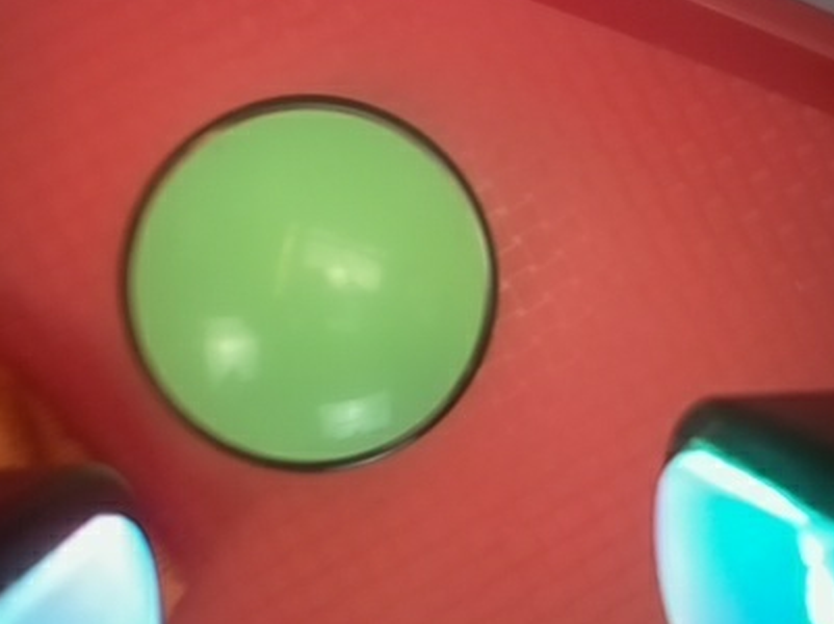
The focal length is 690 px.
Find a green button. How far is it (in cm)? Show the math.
Location: (313, 267)
Endpoints: (127, 282), (493, 282)
Apparent span = 493 - 127 = 366 px
True span ≈ 7.3 cm
Depth = focal length · true span / apparent span = 690 · 7.3 / 366 = 13.8 cm
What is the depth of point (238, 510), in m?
0.168
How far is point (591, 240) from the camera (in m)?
0.179
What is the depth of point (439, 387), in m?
0.141
